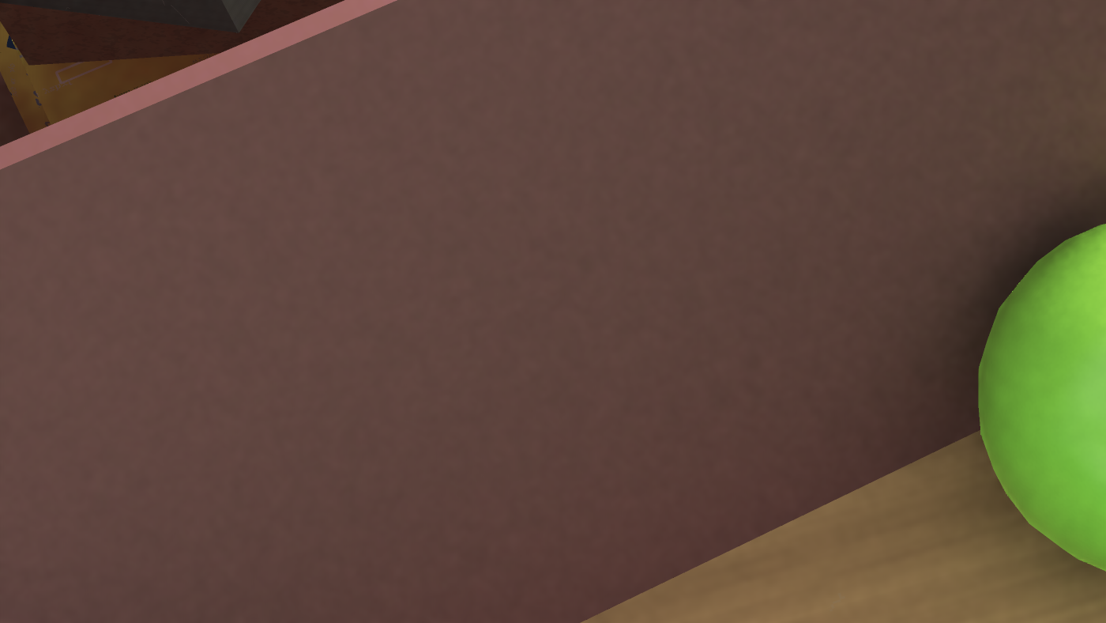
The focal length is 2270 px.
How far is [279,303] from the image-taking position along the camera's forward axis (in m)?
0.40

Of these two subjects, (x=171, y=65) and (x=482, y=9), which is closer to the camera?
(x=482, y=9)

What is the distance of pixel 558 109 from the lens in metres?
0.40

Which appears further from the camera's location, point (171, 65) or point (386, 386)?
point (171, 65)

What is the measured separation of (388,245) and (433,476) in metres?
0.06

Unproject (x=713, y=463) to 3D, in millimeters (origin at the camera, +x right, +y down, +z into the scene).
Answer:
(33, 32, 472)

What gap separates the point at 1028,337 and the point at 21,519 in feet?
0.63

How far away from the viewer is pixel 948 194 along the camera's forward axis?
45.0 cm

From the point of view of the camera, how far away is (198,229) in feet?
1.25

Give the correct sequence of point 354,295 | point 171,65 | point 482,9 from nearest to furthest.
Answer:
1. point 482,9
2. point 354,295
3. point 171,65

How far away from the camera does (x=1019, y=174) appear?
455 mm

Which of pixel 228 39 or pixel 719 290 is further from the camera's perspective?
pixel 228 39

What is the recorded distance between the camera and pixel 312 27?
36.6 cm

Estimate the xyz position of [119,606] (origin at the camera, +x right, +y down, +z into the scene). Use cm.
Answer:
(-8.2, 5.6, 42.6)

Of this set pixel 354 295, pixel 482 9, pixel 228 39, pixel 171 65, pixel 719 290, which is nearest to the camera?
pixel 482 9

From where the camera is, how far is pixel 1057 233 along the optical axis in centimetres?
47.1

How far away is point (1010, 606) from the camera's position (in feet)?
1.54

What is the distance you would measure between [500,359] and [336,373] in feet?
0.11

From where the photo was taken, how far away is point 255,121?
1.215 ft

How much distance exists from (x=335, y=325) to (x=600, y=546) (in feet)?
0.32

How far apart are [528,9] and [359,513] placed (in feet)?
0.37

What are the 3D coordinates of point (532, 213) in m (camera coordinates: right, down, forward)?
(-0.004, -0.018, 0.408)

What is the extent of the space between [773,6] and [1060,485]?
0.11 meters
